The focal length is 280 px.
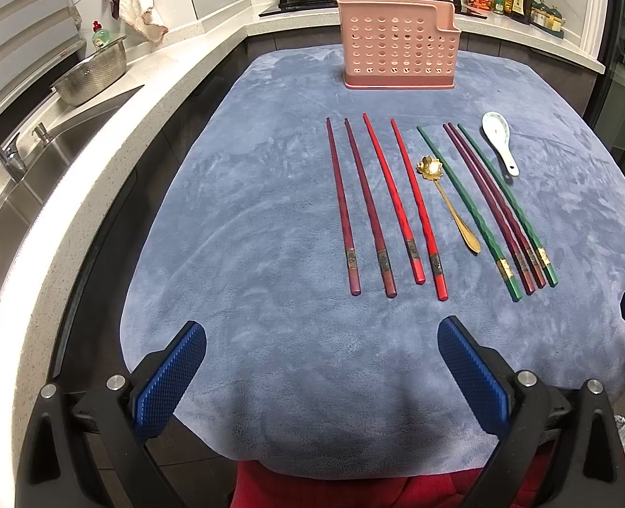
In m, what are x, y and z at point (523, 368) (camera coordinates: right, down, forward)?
(0.162, 0.092, 0.162)

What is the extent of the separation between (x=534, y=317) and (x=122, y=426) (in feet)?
0.876

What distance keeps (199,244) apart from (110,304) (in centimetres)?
15.5

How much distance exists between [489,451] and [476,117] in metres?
0.401

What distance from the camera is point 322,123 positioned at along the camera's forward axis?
1.134 feet

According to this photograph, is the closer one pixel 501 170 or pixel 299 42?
pixel 501 170

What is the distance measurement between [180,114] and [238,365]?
0.444 meters

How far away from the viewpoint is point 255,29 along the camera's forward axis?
623 mm

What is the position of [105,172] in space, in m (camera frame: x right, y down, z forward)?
(-0.253, -0.094, 0.266)

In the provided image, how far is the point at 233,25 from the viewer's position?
0.639 m

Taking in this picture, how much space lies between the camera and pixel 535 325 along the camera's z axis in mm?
177

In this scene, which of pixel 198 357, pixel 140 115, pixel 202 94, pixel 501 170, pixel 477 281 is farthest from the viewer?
pixel 202 94

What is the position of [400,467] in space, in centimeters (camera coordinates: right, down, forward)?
(5.8, 14.8, 14.7)

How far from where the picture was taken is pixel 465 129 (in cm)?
31.0

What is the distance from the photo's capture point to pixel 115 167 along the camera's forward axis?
0.929 ft

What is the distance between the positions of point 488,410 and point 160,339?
0.247 metres

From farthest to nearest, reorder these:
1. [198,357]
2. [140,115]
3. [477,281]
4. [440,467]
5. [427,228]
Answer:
[140,115] > [427,228] > [477,281] > [440,467] > [198,357]

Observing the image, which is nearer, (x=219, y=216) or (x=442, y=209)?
(x=442, y=209)

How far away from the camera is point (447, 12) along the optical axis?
0.956ft

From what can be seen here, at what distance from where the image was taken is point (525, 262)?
0.681 feet

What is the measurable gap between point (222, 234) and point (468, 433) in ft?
0.899

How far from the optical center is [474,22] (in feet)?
1.699

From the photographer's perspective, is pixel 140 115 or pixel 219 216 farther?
pixel 140 115
